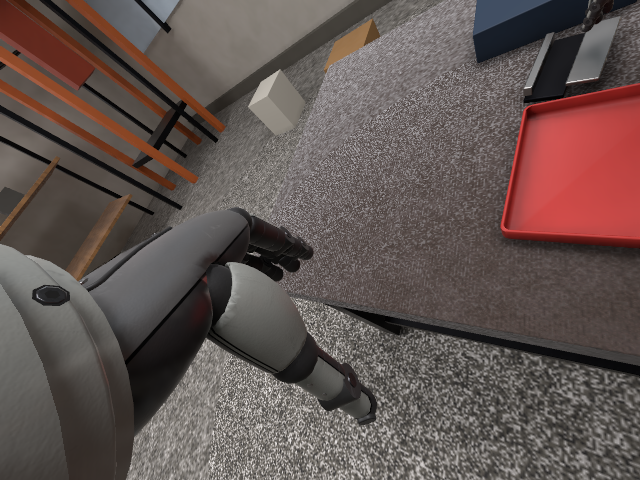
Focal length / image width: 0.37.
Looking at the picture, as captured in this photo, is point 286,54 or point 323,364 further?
point 286,54

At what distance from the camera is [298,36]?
3.436 m

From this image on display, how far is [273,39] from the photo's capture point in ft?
11.701

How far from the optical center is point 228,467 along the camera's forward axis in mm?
1396

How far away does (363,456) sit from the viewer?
104.8cm

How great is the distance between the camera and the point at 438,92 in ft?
1.821

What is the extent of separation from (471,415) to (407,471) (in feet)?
1.044

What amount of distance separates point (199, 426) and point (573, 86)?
2.245 metres

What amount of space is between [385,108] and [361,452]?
4.196 ft

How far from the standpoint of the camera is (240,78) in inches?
170.00

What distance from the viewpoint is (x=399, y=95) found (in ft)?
2.066

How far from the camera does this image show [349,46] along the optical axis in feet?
6.665

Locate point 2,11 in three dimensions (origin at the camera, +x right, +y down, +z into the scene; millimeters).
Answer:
(-3427, -2466, 2760)

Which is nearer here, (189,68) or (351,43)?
(351,43)

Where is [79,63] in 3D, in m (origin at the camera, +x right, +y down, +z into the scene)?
(-3.033, -2.226, 3.226)

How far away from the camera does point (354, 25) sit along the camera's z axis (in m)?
3.032

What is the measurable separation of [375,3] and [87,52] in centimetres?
398.6

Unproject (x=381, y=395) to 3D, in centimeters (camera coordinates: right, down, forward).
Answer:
(26.7, 67.4, 110.9)

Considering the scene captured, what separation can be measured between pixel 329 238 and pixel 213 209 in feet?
9.402

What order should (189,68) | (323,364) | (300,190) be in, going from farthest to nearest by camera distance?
(189,68)
(300,190)
(323,364)

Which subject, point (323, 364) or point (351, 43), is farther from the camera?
point (351, 43)

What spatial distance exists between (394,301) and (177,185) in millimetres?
4950

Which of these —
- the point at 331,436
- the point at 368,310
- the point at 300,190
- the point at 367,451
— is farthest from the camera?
the point at 331,436
